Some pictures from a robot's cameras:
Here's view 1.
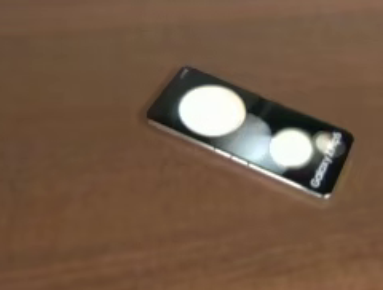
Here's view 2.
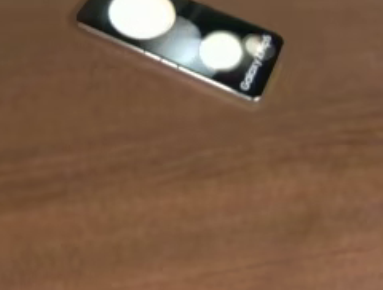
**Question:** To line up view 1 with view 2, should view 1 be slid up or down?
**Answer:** up

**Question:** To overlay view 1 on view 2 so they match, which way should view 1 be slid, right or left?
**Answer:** left

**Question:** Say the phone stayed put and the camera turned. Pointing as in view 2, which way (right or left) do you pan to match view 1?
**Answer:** left

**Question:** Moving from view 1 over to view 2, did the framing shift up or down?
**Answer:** down

